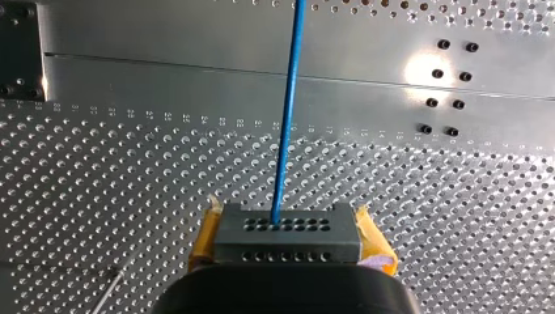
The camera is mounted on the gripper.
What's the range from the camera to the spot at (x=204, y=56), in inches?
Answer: 16.4 in
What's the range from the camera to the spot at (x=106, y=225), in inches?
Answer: 18.7 in
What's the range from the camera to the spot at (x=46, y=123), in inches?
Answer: 17.2 in
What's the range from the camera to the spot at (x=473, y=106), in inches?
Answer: 17.1 in
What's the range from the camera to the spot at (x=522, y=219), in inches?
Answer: 18.8 in
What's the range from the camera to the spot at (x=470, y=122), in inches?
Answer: 17.3 in
